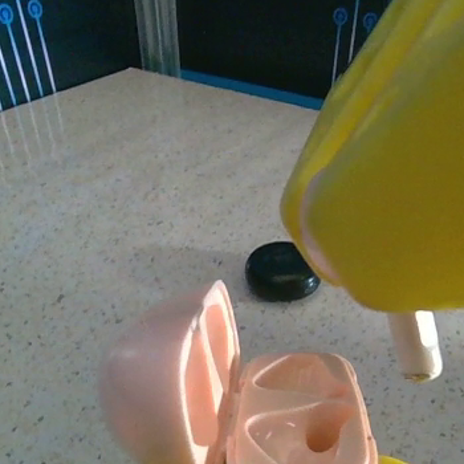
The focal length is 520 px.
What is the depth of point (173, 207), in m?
0.407
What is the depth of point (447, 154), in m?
0.045
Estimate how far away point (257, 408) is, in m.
0.076
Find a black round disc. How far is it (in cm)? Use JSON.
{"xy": [281, 271], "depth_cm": 31.9}
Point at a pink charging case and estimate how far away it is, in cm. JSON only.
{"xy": [300, 462], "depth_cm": 6.6}
